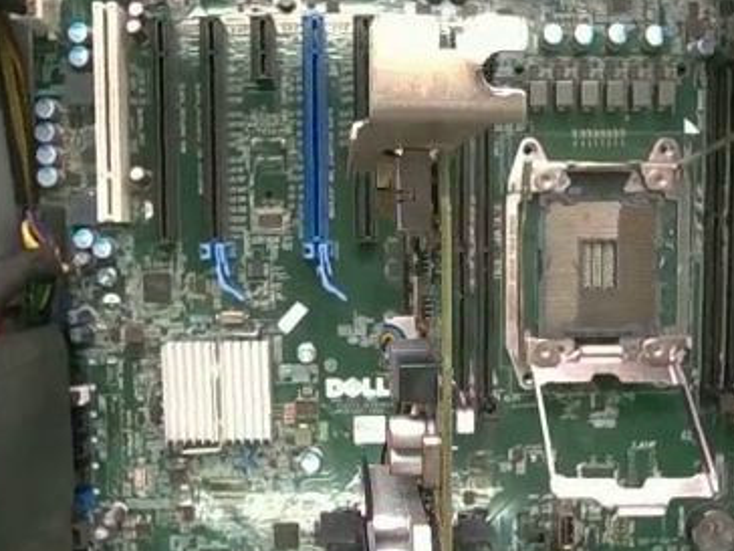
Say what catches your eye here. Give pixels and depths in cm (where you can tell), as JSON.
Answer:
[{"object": "open CPU socket", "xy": [599, 263], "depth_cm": 32.7}, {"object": "gpu", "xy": [412, 406]}]

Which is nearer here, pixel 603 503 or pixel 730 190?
pixel 603 503

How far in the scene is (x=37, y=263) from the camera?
267mm

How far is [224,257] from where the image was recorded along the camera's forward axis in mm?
314

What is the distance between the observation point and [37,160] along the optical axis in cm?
32.0

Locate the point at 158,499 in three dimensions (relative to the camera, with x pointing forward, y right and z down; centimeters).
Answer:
(33.0, -8.8, 9.4)

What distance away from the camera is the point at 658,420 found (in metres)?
0.33

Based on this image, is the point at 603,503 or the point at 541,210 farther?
the point at 541,210

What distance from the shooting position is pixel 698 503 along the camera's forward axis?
0.33 metres

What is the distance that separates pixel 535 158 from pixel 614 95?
0.04 meters

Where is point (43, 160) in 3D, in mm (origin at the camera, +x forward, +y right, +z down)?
(316, -129, -46)

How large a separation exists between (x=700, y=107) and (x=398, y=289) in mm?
144

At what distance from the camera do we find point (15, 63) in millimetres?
304

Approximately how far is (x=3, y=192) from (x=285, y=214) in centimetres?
11.0

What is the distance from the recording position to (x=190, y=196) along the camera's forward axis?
1.065 feet

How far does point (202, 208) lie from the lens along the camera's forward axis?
0.33 meters

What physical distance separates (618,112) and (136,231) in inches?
7.99

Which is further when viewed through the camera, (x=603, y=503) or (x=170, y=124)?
(x=170, y=124)
